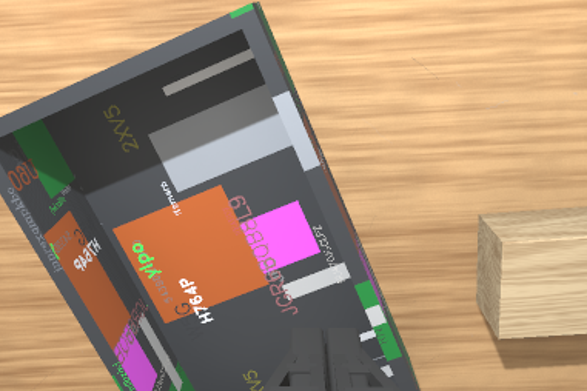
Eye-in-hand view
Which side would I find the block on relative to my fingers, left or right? right
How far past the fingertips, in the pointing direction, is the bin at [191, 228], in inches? 5.8 in
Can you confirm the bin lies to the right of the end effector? no
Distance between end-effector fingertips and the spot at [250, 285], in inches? 6.3 in
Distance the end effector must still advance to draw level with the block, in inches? 4.4 in
